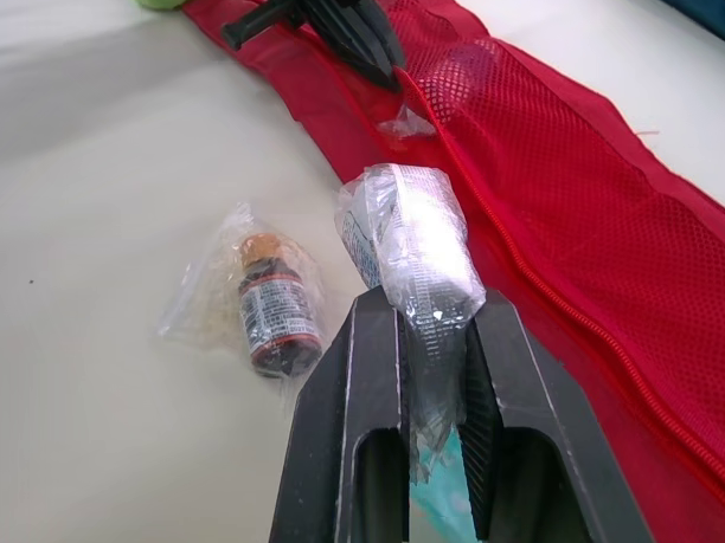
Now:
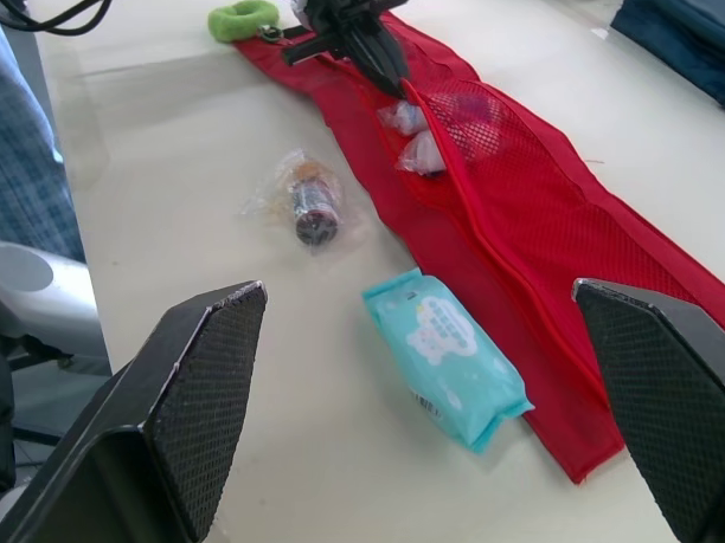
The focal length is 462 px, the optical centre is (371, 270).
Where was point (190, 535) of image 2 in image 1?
on the gripper
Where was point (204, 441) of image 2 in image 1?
on the gripper
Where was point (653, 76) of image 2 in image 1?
[690, 44]
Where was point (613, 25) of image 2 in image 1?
out of view
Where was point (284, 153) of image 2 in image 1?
[222, 210]
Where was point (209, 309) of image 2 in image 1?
on the gripper
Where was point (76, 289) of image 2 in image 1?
out of view
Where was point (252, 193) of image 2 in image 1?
[178, 290]
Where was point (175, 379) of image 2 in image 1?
on the gripper
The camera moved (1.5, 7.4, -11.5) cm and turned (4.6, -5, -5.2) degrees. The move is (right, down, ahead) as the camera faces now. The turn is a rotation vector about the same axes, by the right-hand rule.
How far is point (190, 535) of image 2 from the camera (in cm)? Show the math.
Match in image 1: it moves with the camera, so can't triangulate
Depth by eye ≈ 6.5 cm
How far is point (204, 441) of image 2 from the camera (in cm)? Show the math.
Match in image 1: it moves with the camera, so can't triangulate
Depth by eye ≈ 6.9 cm
